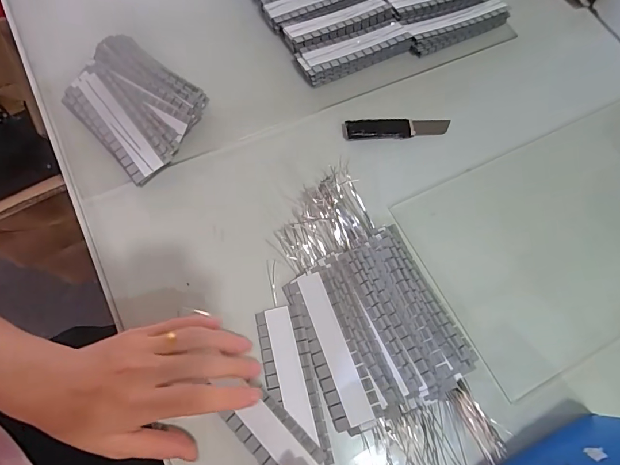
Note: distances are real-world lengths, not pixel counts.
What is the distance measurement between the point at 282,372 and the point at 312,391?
2.9 cm

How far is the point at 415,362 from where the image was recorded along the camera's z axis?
12.78 inches

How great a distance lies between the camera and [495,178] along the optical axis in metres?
0.413

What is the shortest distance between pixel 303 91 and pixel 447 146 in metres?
0.167

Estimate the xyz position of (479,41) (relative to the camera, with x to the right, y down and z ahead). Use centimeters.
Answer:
(20.7, -23.2, 48.7)

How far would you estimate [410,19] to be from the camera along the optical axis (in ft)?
1.560

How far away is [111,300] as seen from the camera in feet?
1.146

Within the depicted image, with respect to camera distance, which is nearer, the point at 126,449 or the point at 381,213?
the point at 126,449

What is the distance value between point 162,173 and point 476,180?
12.48 inches

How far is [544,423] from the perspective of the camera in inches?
13.04

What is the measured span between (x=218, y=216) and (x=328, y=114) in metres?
0.162

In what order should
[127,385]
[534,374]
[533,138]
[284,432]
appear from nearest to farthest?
[127,385]
[284,432]
[534,374]
[533,138]

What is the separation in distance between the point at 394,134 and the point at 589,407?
30.5cm

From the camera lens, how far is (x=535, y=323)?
36.0cm

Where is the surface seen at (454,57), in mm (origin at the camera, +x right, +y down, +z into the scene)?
(172, -209, 477)

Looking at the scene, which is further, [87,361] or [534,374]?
[534,374]

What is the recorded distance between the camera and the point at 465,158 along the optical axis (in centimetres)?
42.5

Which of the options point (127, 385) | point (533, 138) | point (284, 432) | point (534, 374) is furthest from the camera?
point (533, 138)

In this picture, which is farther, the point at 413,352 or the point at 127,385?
the point at 413,352

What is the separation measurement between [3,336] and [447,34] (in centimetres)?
53.2

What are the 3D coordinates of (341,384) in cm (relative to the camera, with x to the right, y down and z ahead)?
(2.6, 12.4, 32.6)

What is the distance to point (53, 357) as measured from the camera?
29.2 centimetres

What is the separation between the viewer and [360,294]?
34.4 centimetres
